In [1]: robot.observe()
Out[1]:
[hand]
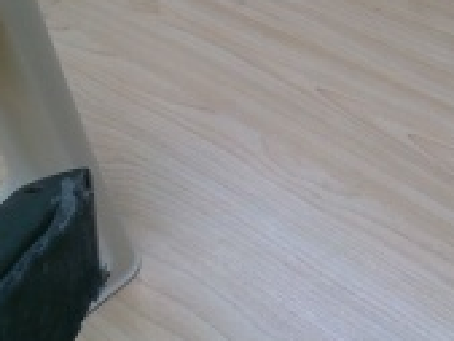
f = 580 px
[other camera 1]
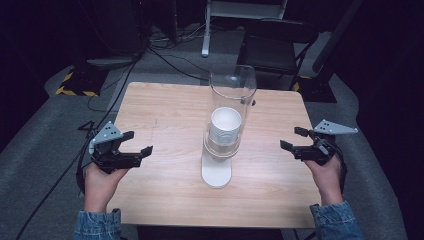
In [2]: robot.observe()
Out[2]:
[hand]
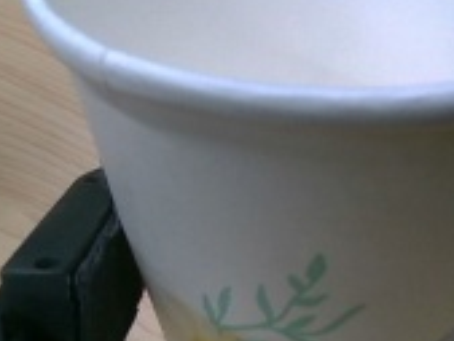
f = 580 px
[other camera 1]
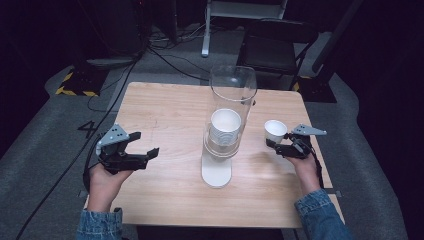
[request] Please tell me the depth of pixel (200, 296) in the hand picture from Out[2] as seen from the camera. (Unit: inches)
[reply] 2.6in
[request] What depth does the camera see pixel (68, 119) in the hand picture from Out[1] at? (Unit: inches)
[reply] 9.4in
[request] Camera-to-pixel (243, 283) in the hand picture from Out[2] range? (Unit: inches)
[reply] 2.4in
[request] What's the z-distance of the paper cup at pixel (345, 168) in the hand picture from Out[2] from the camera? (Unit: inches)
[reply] 1.8in
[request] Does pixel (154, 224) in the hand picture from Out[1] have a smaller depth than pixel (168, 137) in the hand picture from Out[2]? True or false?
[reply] false
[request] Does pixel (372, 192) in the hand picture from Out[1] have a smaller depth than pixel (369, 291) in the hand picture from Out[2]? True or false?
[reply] false
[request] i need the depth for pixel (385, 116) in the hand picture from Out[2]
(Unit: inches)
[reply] 1.7in
